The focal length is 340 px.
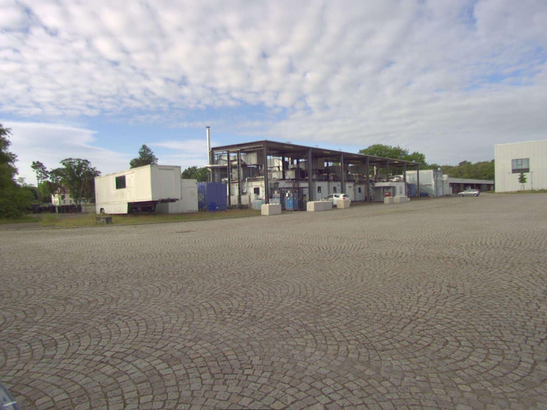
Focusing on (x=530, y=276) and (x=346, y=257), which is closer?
(x=530, y=276)

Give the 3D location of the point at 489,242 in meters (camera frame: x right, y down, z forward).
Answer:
(5.50, 0.92, 9.06)

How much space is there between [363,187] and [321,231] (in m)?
44.8

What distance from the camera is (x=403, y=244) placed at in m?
9.48

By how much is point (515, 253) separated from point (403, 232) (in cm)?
398

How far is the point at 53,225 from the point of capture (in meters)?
22.5

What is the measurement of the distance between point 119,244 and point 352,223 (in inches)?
383

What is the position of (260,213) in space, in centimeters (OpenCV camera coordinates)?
(-111, 67, 2799)

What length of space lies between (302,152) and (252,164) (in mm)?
11744

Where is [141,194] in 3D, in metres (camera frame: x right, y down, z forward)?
(-9.55, -0.76, 24.02)

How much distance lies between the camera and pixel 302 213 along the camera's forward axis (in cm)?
2849

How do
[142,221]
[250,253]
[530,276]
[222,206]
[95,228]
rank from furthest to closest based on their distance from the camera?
[222,206] > [142,221] > [95,228] > [250,253] > [530,276]

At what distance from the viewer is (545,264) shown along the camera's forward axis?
670 cm

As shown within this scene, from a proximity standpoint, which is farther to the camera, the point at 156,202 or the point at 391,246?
the point at 156,202

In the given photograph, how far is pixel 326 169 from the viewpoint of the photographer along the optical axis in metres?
49.8

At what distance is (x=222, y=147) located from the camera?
125 ft

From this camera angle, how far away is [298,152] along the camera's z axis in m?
40.8

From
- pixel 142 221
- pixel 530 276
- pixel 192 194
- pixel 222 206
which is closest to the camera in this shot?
pixel 530 276

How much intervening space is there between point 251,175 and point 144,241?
2715cm

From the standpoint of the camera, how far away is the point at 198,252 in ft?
30.6

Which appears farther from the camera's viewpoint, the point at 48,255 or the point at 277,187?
the point at 277,187

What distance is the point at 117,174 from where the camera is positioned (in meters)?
26.6

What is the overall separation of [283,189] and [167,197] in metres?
15.2
